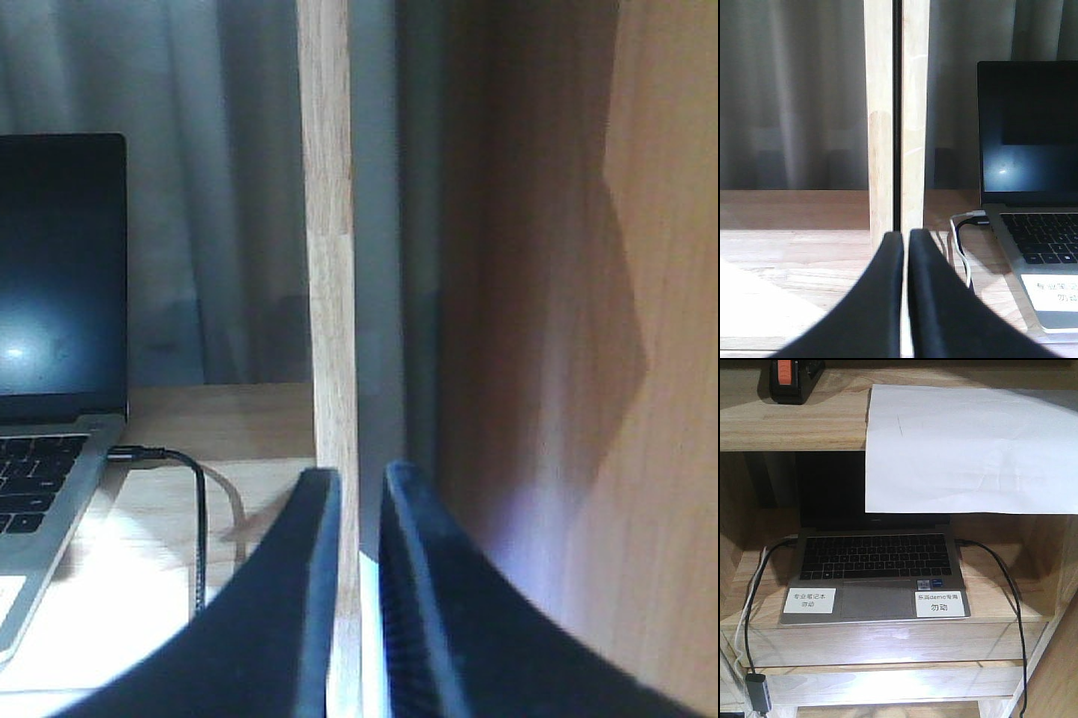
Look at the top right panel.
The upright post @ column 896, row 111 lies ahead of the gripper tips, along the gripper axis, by 0.158 meters.
